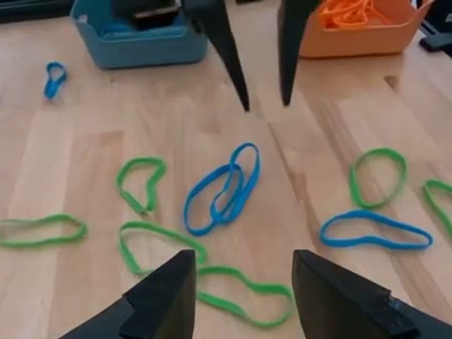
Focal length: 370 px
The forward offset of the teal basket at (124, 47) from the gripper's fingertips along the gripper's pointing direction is 13.5 inches.
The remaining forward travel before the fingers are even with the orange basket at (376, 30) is 13.3 inches.
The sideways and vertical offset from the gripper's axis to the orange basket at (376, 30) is 6.5 inches to the right and 4.0 inches up.
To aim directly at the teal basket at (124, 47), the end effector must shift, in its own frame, up.
